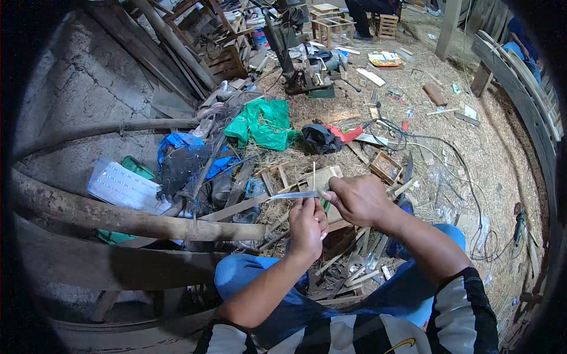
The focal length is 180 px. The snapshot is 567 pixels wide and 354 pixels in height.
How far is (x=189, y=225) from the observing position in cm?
56.4

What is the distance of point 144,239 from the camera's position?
559mm

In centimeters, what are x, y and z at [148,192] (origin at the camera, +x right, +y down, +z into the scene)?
(-75.2, 5.6, 74.6)

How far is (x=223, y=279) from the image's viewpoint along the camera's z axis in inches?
14.54

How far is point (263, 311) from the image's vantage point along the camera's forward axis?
0.285 m

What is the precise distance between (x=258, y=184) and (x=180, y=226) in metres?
0.471

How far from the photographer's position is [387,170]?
84.3 centimetres

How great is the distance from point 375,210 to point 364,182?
0.053 m

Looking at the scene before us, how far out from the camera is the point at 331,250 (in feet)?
2.505

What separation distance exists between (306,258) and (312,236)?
42mm

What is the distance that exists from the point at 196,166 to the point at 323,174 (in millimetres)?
595

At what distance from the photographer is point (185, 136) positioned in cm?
95.2

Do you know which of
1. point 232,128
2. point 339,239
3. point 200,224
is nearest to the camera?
point 200,224

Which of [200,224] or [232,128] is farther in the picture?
[232,128]

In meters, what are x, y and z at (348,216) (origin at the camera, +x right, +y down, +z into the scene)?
(0.100, 0.058, 0.298)

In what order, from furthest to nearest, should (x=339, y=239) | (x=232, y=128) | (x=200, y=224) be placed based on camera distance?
1. (x=232, y=128)
2. (x=339, y=239)
3. (x=200, y=224)

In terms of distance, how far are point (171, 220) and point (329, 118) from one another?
920mm

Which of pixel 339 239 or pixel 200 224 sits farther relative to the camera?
pixel 339 239

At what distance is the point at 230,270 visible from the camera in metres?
0.383

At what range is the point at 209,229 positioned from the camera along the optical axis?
2.044 feet

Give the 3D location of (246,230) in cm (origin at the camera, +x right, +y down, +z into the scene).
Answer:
(-19.7, 21.4, 77.4)

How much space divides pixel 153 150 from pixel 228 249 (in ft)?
2.722
